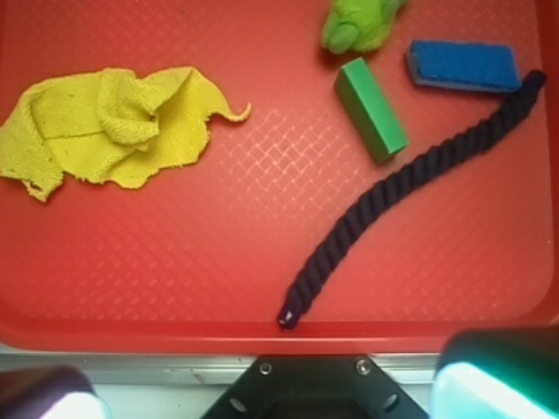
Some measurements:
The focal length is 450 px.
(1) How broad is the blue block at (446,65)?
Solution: Approximately 2.9 centimeters.
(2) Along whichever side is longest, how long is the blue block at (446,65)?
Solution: 6.9 centimeters.
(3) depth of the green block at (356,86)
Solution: I'd estimate 26.2 centimeters.
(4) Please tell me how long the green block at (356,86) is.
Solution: Around 6.1 centimeters long.
